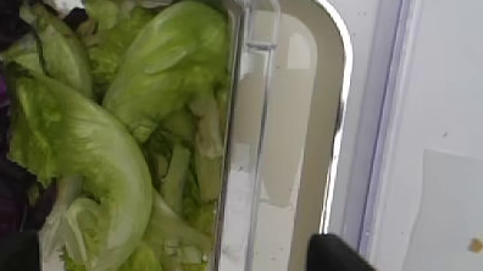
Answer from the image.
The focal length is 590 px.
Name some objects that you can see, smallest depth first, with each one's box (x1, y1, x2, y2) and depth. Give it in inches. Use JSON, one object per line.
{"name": "green lettuce leaf", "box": [104, 0, 229, 143], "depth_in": 8.7}
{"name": "green lettuce leaf", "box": [215, 84, 229, 132], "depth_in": 9.1}
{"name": "green lettuce leaf", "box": [189, 90, 224, 203], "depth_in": 9.1}
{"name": "green lettuce leaf", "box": [21, 4, 93, 98], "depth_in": 9.4}
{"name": "green lettuce leaf", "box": [161, 143, 191, 214], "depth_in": 9.5}
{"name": "green lettuce leaf", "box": [183, 198, 216, 238], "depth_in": 9.9}
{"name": "green lettuce leaf", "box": [39, 176, 82, 260], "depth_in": 10.6}

